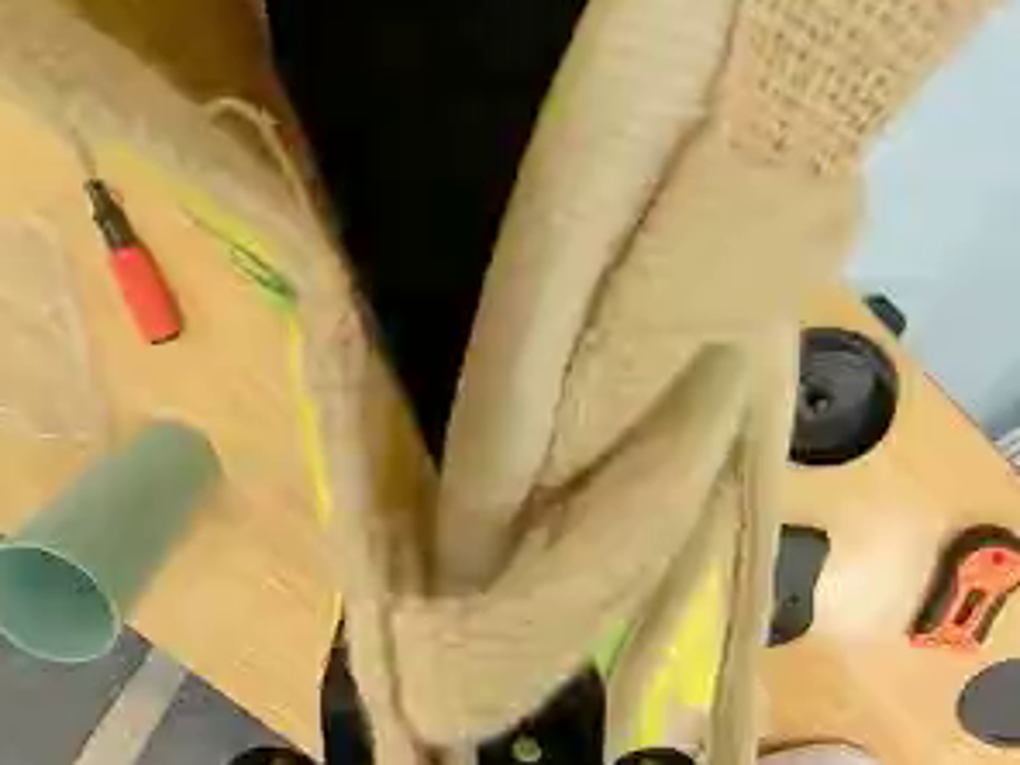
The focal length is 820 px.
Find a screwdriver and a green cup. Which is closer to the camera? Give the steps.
Screwdriver: at (146, 298), depth ~ 54.9 cm
Green cup: at (87, 535), depth ~ 48.6 cm
Comparison: 48.6 < 54.9
Closer: green cup
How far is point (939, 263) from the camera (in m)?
1.141
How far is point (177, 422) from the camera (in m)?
0.619
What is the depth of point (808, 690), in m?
0.638
